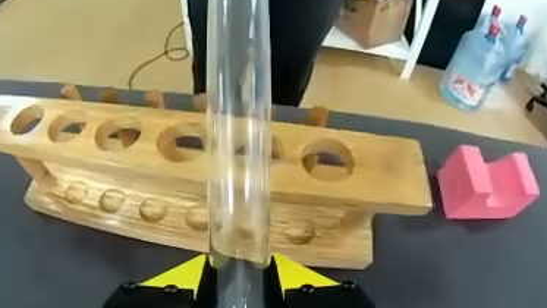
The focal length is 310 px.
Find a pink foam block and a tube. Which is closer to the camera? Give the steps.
Pink foam block: at (480, 191), depth ≈ 16.4 cm
Tube: at (238, 15), depth ≈ 10.6 cm
Comparison: 10.6 < 16.4
Closer to the camera: tube
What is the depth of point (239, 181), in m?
0.100
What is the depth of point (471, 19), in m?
1.219
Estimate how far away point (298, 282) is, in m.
0.086
